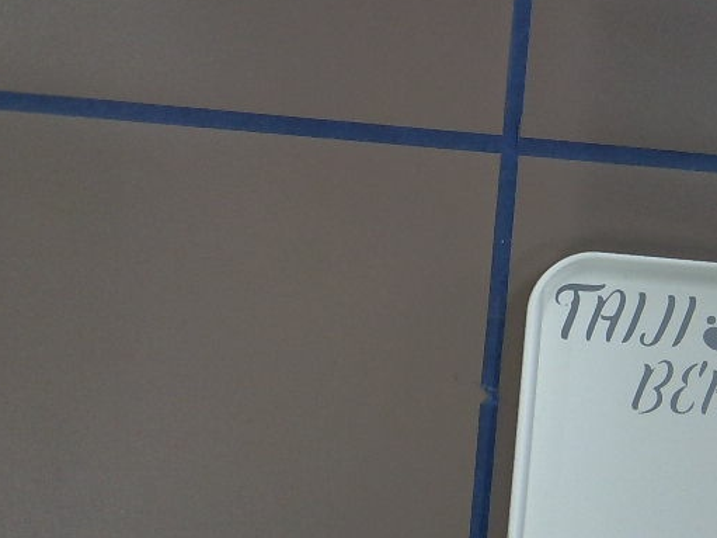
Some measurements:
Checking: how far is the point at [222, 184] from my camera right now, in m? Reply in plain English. The point at [222, 184] lies at roughly 0.352 m from the camera.
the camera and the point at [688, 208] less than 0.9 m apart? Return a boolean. true
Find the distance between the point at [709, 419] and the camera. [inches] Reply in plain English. From where the picture was taken, the point at [709, 419] is about 13.8 in away.
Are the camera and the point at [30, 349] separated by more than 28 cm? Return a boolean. true
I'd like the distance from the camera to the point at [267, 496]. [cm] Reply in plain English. The camera sees the point at [267, 496] at a depth of 35.6 cm.
